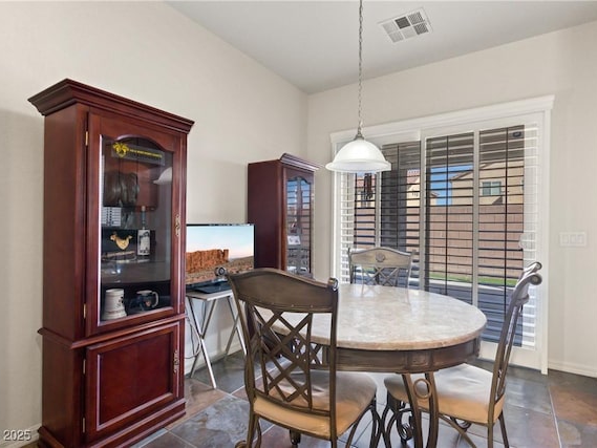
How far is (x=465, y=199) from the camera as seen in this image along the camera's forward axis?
10.2ft

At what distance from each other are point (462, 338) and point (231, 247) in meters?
1.96

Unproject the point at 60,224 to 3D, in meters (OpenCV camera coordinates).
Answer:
(-1.24, 0.00, 1.75)

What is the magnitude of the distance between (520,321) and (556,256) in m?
0.64

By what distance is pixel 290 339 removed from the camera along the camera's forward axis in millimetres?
1315

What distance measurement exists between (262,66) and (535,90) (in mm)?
2602

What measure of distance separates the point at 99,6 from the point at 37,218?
4.63ft

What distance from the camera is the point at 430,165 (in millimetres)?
3343

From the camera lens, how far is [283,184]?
10.2 ft

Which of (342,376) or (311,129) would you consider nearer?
(342,376)

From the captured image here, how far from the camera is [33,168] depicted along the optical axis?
1.88 m

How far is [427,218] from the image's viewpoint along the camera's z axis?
3.34 meters

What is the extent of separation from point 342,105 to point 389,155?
0.89 metres

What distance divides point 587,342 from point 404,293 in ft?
5.98

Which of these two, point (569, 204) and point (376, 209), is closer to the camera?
point (569, 204)

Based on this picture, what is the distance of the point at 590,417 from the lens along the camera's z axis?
2.05m

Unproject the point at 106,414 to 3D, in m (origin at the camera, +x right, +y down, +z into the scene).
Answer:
(-1.01, 1.00, 1.75)

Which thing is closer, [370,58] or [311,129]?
[370,58]

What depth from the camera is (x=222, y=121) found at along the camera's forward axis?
10.0 feet

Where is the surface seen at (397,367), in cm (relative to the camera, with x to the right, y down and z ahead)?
(40, 59, 132)

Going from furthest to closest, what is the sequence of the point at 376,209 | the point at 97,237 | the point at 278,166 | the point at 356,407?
the point at 376,209, the point at 278,166, the point at 97,237, the point at 356,407

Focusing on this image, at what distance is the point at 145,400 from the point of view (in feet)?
6.34

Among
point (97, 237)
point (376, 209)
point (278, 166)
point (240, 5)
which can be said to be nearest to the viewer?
point (97, 237)
